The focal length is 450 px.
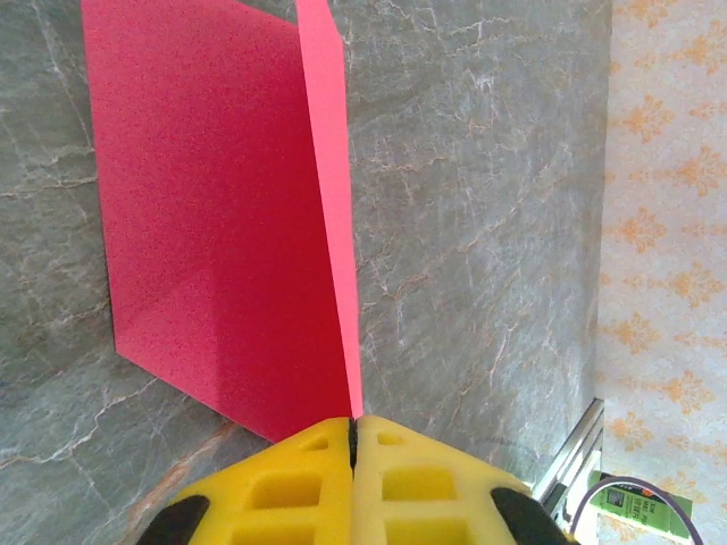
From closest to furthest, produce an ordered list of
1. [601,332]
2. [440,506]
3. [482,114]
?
1. [440,506]
2. [482,114]
3. [601,332]

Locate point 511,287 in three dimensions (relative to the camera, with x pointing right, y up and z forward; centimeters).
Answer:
(11.3, -1.0, 32.8)

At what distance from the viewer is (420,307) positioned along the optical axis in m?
0.232

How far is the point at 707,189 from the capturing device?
21.11 inches

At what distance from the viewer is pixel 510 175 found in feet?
1.026

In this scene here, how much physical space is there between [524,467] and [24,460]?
393 mm

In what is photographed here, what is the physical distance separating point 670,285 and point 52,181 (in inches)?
26.31

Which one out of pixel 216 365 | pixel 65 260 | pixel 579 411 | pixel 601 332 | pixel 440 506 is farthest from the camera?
pixel 601 332

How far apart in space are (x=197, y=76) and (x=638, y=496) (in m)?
0.681

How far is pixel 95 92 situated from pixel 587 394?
60.8 centimetres

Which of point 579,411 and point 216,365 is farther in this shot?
point 579,411

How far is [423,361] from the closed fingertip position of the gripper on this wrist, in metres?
0.148

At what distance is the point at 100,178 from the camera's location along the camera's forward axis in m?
0.109

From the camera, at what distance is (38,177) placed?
0.328ft

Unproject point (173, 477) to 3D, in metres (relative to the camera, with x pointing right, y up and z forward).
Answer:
(-0.054, -0.060, 0.131)

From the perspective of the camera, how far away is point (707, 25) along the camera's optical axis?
519 millimetres

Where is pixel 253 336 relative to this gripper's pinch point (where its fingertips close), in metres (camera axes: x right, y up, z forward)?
(-0.031, 0.016, 0.036)

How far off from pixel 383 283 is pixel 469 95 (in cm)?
13.0

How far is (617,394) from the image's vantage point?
628 mm

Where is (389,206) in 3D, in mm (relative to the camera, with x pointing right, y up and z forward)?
(14, 31, 204)

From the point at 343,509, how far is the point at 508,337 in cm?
29.5

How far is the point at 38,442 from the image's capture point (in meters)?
0.104

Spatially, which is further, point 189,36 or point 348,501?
point 189,36

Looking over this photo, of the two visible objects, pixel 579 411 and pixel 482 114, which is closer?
pixel 482 114

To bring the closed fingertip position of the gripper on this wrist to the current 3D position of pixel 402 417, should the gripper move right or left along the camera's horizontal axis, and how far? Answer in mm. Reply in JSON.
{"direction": "right", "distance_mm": 21}

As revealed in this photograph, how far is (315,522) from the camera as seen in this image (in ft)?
0.187

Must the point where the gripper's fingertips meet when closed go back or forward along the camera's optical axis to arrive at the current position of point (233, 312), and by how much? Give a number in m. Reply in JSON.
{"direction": "forward", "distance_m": 0.032}
